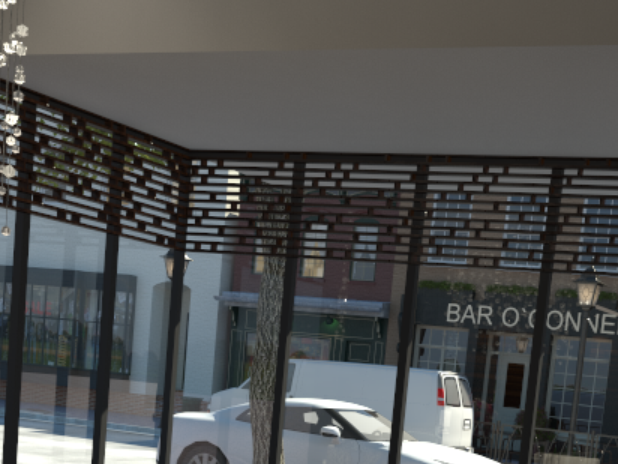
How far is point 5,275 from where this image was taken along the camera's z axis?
762cm

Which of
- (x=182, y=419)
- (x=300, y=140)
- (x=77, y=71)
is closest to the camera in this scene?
(x=77, y=71)

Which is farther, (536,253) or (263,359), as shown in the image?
(263,359)

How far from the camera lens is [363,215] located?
8.38 metres

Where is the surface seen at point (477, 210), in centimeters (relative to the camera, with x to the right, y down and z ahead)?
(101, -12, 802)

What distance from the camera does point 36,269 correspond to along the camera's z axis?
7.85 m

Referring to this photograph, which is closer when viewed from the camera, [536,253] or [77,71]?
[77,71]

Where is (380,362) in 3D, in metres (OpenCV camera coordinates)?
(0.45, 0.80, 8.27)

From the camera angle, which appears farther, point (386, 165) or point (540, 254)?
point (386, 165)

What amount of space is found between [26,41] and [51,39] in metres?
0.16

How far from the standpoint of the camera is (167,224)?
355 inches

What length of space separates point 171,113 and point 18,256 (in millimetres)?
1195

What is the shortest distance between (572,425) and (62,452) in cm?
313

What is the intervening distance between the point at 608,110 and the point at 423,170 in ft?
6.16

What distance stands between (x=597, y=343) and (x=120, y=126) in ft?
10.5

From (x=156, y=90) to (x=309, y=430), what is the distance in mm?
2387

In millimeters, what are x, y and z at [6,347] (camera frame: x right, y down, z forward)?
(-1731, 660, 7618)

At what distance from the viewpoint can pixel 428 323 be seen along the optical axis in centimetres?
815

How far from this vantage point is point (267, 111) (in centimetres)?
754

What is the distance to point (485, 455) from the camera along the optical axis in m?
7.85

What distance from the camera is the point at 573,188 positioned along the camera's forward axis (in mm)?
7798

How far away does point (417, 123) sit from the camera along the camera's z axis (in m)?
7.39

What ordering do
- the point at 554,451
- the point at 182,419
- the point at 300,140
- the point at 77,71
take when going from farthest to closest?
the point at 182,419 > the point at 300,140 > the point at 554,451 > the point at 77,71
